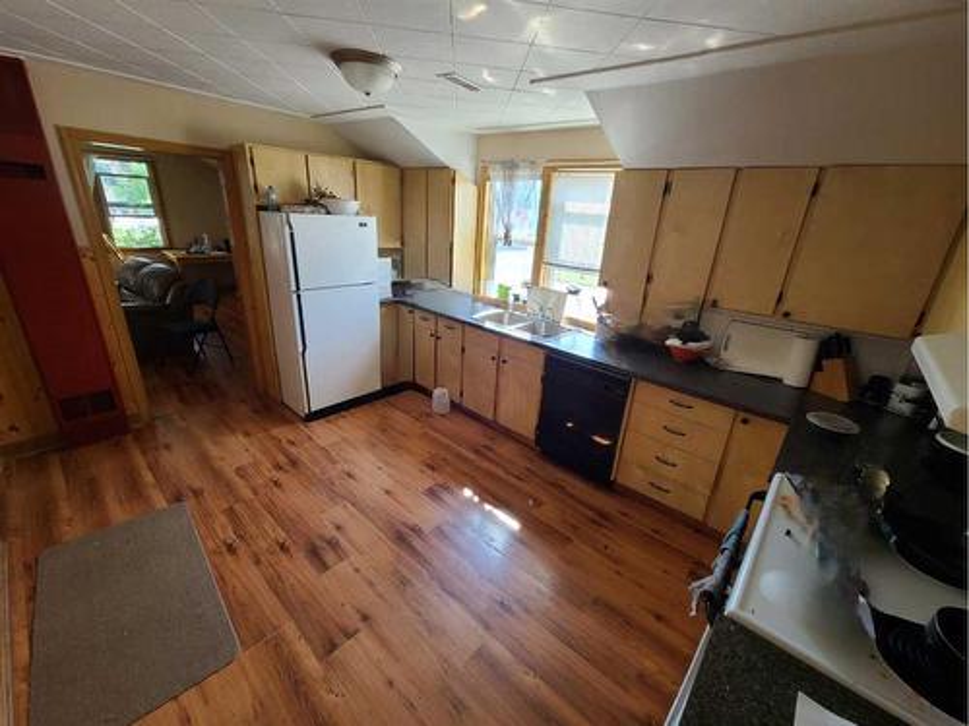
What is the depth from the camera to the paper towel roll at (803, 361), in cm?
217.1
